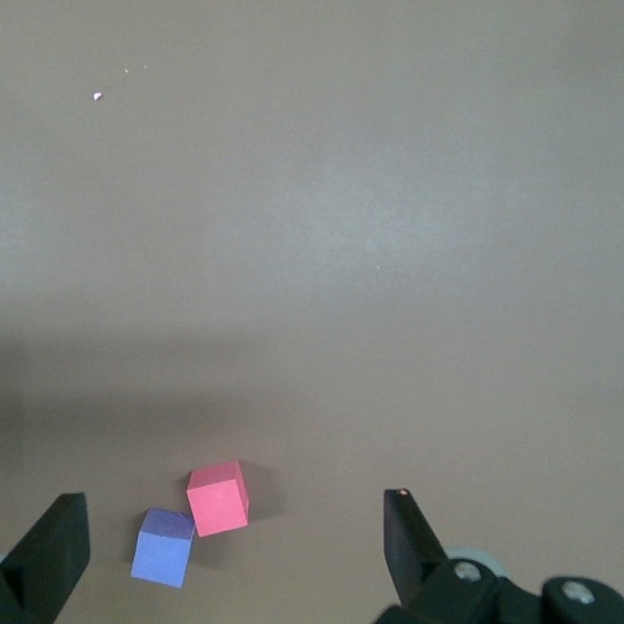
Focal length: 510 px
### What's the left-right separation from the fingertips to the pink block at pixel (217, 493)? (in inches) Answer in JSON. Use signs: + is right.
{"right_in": -1.8}

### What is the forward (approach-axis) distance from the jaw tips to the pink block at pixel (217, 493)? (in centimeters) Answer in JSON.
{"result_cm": 39.8}

